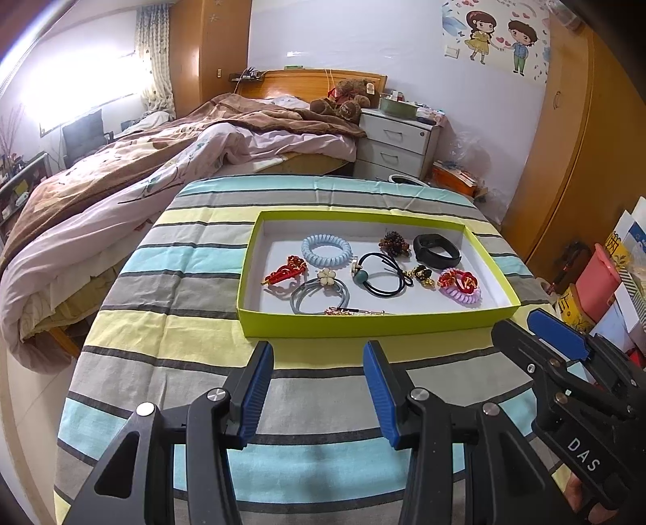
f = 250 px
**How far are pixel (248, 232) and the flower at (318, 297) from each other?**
13.7 cm

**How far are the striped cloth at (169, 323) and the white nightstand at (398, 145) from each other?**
131.6 cm

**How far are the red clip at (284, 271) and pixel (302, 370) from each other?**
9.3 cm

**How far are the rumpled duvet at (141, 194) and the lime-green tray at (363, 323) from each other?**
61.9 cm

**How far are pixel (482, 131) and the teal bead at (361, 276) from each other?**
163.5 cm

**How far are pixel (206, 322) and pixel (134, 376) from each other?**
8.4 cm

